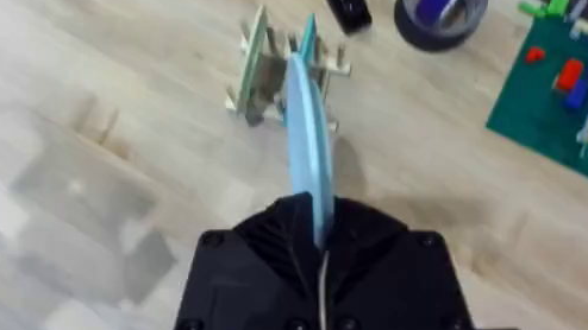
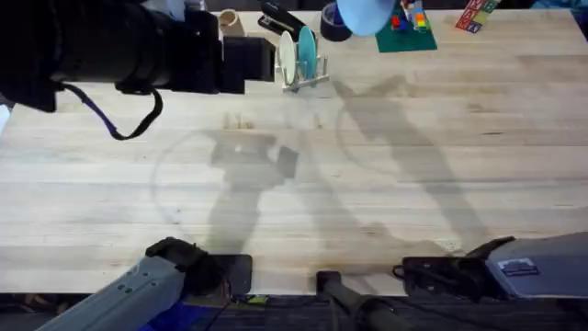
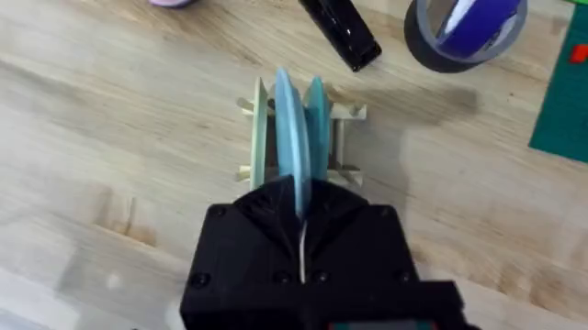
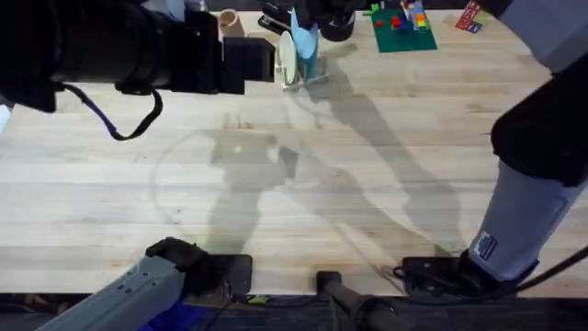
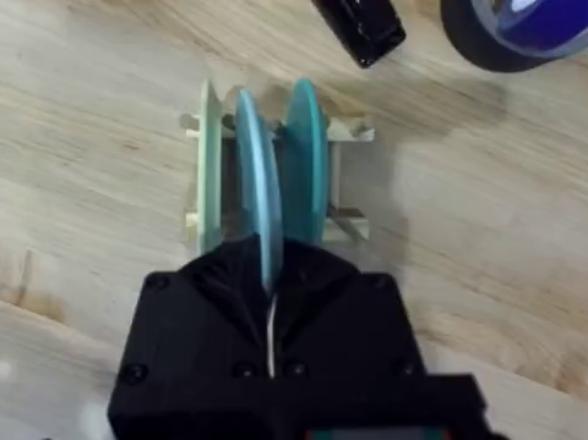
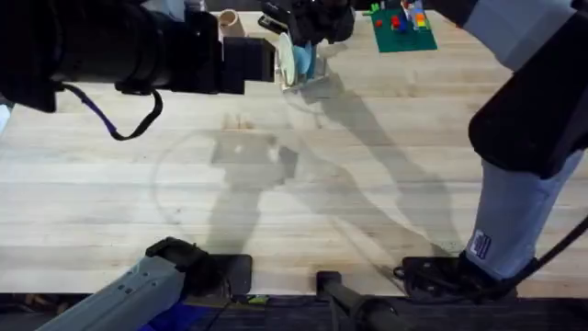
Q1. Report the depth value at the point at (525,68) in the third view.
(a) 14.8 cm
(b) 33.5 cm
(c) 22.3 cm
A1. (b)

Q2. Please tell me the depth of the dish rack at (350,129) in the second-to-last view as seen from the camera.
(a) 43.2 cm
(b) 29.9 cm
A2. (b)

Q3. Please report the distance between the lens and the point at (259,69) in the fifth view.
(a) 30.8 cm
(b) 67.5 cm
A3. (a)

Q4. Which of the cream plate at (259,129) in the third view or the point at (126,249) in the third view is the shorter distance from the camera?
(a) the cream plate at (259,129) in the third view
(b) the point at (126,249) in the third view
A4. (a)

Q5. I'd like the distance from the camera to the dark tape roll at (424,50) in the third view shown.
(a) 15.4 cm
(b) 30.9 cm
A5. (b)

